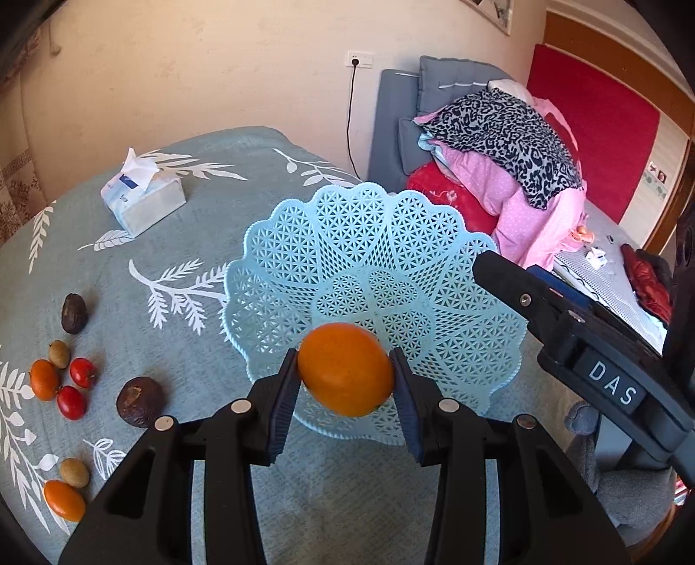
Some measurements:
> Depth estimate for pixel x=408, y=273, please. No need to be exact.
approx. 247 mm
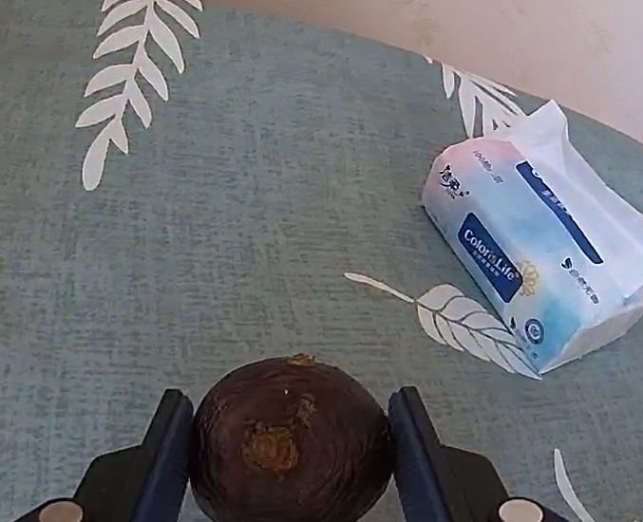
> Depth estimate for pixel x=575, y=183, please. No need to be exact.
approx. 303 mm
